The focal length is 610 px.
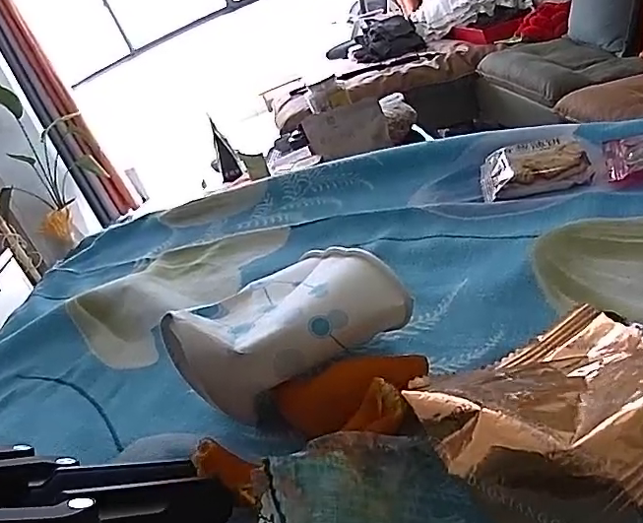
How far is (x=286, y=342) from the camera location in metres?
0.199

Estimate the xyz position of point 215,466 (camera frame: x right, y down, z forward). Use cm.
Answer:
(-3.2, 6.1, 17.4)

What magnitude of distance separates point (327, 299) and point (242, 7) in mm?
5184

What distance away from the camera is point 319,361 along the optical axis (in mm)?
202

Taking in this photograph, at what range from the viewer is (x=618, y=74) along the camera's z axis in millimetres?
1582

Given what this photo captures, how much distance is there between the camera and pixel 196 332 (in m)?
0.213

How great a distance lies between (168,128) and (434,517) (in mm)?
5125

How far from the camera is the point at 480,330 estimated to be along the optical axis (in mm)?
225

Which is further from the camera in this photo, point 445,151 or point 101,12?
point 101,12

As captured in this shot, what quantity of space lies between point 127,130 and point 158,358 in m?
4.973

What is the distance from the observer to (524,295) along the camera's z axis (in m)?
0.234

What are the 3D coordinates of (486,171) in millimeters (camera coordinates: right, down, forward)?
(95, -55, 345)

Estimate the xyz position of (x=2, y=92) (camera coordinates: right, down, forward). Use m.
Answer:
(-1.803, -1.092, 3.106)

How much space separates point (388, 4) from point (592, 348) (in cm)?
421.6

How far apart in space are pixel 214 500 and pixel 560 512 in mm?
102

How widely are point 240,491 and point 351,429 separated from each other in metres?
0.040

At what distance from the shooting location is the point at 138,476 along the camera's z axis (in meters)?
0.177

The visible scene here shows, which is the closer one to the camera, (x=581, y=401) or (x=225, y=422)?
(x=581, y=401)

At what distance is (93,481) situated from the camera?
0.570ft

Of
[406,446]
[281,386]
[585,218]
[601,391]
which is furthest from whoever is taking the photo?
[585,218]

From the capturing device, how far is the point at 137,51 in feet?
15.864

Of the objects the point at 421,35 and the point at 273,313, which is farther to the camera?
the point at 421,35

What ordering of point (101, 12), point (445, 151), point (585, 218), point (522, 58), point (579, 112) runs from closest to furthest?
1. point (585, 218)
2. point (445, 151)
3. point (579, 112)
4. point (522, 58)
5. point (101, 12)
